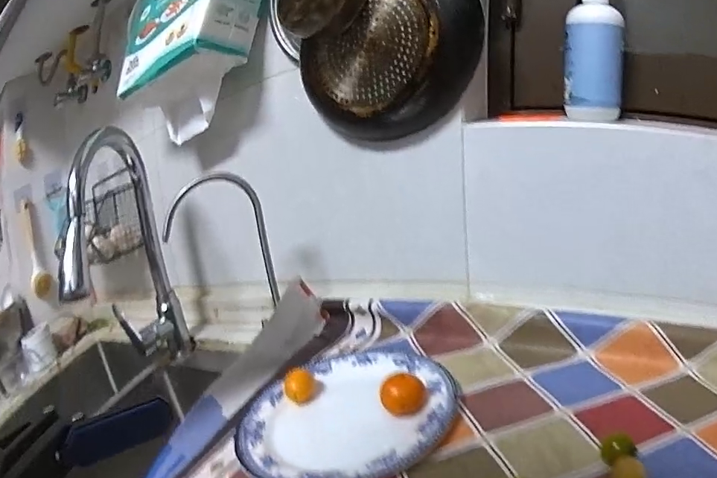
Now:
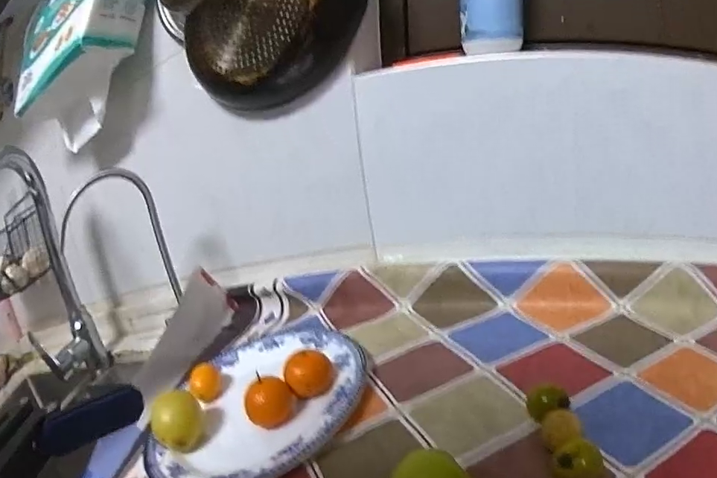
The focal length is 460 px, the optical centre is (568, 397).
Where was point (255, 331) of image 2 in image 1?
[346, 344]
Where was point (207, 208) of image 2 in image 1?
[309, 222]
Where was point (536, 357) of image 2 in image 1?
[609, 406]
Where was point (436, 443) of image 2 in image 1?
[518, 472]
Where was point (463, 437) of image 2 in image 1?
[541, 470]
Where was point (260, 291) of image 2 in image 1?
[355, 308]
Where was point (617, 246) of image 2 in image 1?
[689, 310]
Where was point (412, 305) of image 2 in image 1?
[499, 343]
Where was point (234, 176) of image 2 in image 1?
[340, 197]
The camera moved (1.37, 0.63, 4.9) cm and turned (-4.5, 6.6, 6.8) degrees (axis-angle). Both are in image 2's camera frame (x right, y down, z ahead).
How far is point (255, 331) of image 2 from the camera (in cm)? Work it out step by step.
Same point in image 1: (346, 344)
Lens distortion: too large to triangulate
Depth ≈ 41.8 cm
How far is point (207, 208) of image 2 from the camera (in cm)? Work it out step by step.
Same point in image 1: (309, 222)
Lens distortion: too large to triangulate
Depth ≈ 38.3 cm
